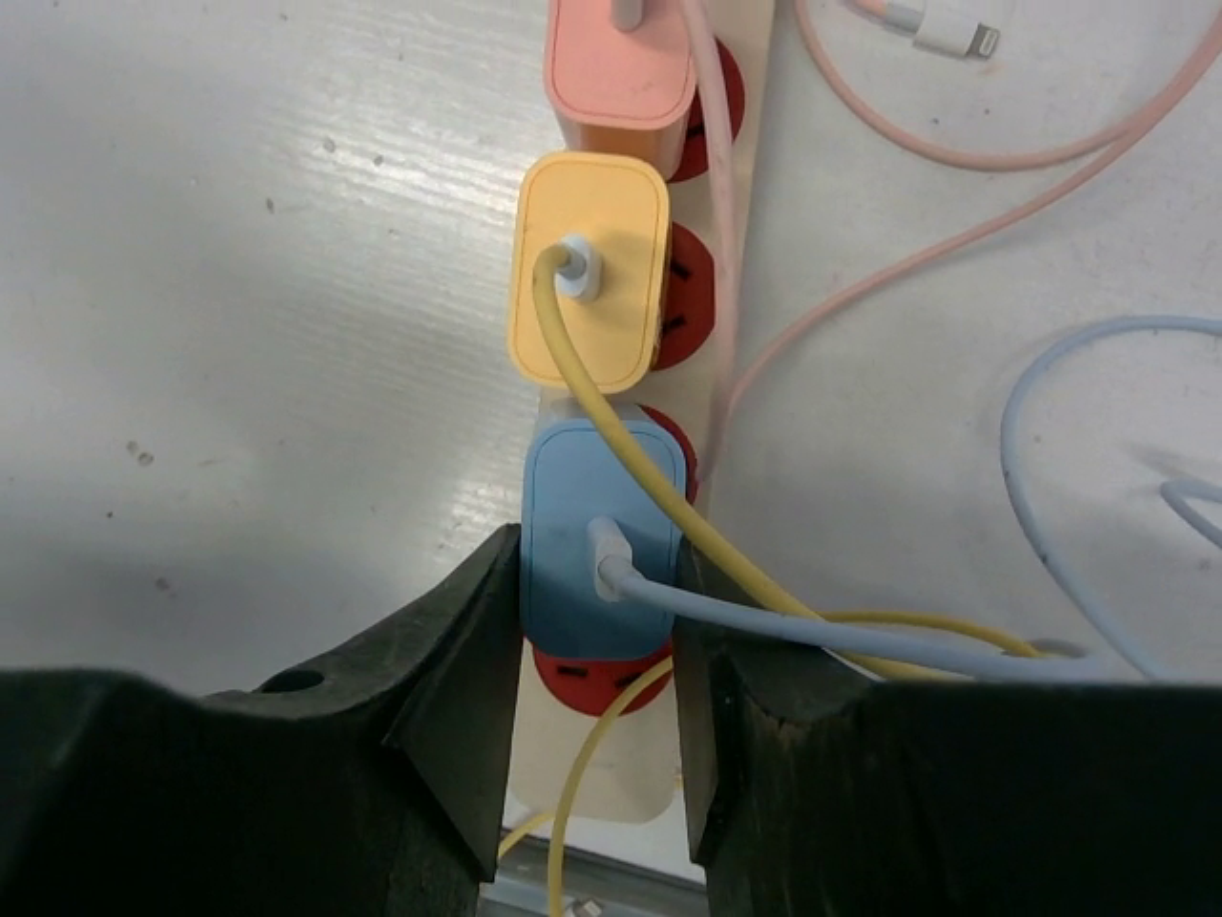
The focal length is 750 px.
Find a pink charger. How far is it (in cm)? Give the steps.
Pixel: (615, 58)
Opposite edges: (547, 88), (695, 88)
Size in the image = 695 - 547 = 148 px
Actual size: about 2.7 cm
Distance from the camera = focal length * actual size / size in the image = 750 * 2.7 / 148 = 13.7 cm
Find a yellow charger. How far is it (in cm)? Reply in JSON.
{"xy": [627, 214], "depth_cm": 13.4}
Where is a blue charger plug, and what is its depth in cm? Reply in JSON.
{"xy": [596, 501], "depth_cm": 12.7}
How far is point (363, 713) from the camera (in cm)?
6.3
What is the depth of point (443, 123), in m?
0.21
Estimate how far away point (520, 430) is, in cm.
21.6
